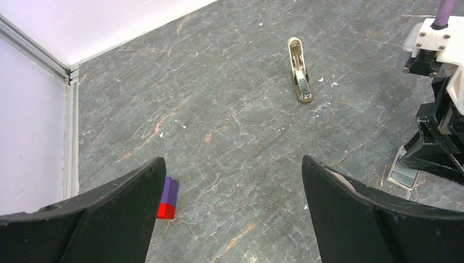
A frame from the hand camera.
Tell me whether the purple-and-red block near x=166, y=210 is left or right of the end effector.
left
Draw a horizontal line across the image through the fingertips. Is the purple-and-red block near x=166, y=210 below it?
yes
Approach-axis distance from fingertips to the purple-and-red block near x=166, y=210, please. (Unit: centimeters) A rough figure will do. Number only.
6
